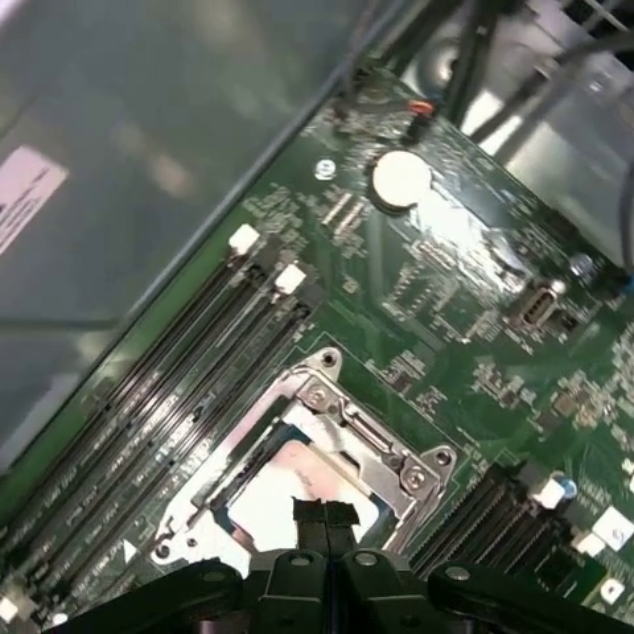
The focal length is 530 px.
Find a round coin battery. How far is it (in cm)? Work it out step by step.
Position in the image: (400, 173)
Endpoints: (400, 151), (400, 213)
Apparent size = 213 - 151 = 62 px
Actual size ~ 2.2 cm
Distance from the camera = focal length * actual size / apparent size = 530 * 2.2 / 62 = 18.8 cm
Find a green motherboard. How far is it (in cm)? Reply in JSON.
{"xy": [507, 377], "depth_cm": 19.4}
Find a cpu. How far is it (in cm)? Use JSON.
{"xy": [276, 486], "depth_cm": 18.6}
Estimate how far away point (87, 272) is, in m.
0.130
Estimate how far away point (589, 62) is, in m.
0.203
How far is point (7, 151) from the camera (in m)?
0.074
